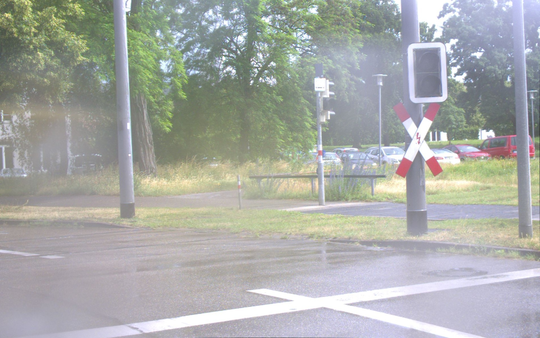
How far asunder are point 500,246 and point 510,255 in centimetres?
64

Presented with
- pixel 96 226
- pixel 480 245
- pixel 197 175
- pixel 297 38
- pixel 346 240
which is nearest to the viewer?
pixel 480 245

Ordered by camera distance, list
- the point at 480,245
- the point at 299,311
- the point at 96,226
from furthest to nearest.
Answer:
the point at 96,226
the point at 480,245
the point at 299,311

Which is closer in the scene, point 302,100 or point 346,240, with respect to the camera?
point 346,240

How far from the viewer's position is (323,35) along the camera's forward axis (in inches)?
1784

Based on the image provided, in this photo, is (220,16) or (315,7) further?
(220,16)

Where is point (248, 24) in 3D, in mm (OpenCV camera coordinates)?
(-889, -6217, 42704)

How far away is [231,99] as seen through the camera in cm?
4453

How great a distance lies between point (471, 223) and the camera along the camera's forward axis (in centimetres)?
1921

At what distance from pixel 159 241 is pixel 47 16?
10.9m

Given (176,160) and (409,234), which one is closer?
(409,234)

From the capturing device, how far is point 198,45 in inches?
1656

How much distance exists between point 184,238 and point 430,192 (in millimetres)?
13732

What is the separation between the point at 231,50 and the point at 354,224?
24.6m

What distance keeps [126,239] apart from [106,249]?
1.88 meters

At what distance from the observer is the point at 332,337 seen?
26.0 feet

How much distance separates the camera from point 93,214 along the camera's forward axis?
2407cm

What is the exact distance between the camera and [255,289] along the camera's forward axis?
10.7 m

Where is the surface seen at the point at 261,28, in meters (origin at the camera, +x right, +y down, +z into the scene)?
(-0.27, -5.62, 39.89)

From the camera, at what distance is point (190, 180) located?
115 feet

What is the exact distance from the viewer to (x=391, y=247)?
614 inches

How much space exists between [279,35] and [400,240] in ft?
85.3

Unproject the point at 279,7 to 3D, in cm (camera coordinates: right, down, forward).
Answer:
(49, -684, 4205)
